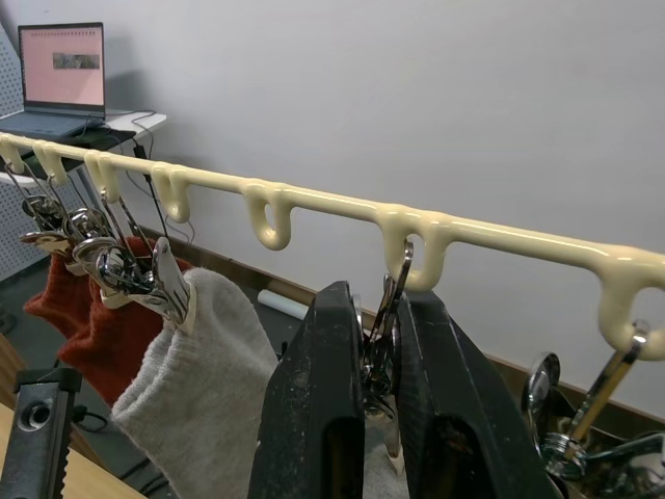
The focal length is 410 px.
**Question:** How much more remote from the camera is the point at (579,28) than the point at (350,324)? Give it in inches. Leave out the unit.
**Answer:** 22

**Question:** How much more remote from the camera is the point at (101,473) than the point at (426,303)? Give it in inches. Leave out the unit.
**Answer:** 7

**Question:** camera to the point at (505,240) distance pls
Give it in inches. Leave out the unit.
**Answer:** 3

